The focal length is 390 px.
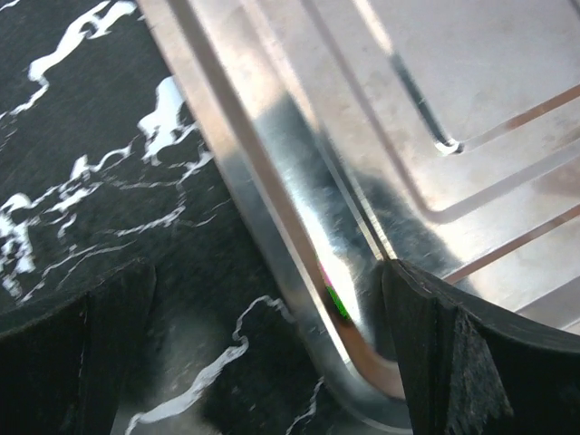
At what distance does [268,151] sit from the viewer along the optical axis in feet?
0.52

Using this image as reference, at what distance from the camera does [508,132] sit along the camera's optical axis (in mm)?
164

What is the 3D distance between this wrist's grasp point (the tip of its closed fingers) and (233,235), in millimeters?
19

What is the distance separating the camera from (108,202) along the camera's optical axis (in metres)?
0.16

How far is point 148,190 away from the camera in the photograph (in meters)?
0.16

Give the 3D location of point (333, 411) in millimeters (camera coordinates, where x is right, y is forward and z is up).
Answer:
(16, 148, -74)

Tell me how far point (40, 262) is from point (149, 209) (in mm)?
47

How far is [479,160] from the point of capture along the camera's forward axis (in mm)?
162

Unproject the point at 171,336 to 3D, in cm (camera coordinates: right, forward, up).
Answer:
(-4.5, 15.0, -4.6)

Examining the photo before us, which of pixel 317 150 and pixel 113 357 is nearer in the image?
pixel 113 357

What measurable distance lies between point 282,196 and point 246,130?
0.03 meters

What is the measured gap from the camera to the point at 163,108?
0.16m

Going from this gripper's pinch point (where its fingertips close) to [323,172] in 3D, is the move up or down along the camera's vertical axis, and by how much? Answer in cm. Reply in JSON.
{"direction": "up", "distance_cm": 3.7}

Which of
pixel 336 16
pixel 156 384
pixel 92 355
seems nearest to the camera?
pixel 92 355

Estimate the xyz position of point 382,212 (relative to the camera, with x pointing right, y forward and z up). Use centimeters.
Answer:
(3.7, 15.8, 0.2)

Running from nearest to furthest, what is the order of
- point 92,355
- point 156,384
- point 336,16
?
point 92,355 → point 156,384 → point 336,16

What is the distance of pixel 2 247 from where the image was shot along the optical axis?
0.15m

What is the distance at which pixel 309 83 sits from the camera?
16.4cm

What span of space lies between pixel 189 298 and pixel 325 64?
0.362 ft

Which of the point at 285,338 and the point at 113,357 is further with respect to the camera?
the point at 285,338

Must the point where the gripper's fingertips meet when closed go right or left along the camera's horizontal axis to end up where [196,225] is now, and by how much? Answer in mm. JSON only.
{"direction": "left", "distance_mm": 28}

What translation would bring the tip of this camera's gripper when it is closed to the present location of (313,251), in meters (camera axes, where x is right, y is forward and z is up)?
(0.018, 0.005, 0.005)

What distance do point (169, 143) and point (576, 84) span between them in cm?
17.5

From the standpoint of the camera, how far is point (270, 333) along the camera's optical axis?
5.95 inches

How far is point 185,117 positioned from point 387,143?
0.08 m

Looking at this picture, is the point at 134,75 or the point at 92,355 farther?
the point at 134,75

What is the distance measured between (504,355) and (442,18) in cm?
15.2
